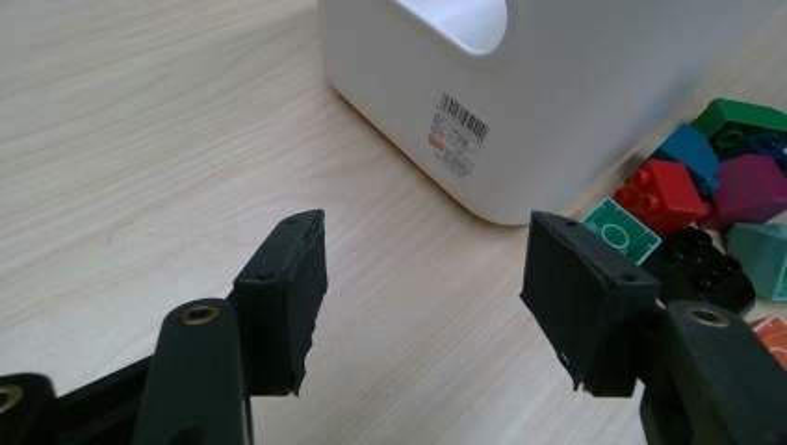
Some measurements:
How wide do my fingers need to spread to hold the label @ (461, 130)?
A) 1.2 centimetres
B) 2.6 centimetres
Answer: B
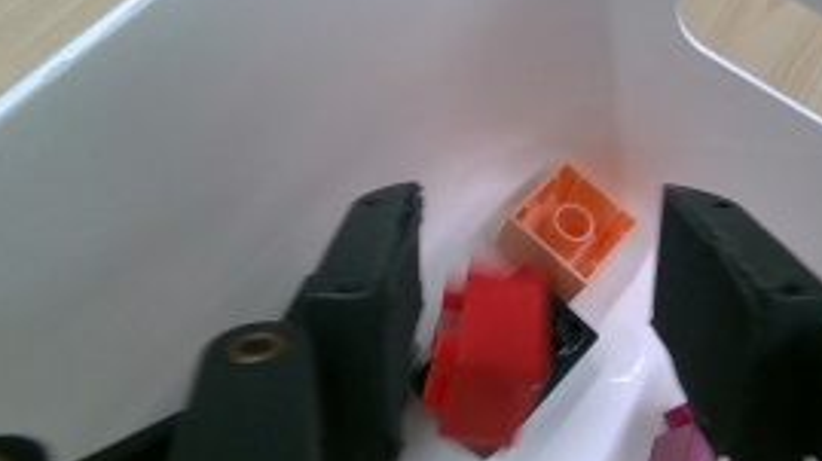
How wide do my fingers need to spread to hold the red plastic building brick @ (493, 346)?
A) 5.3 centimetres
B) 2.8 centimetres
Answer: B
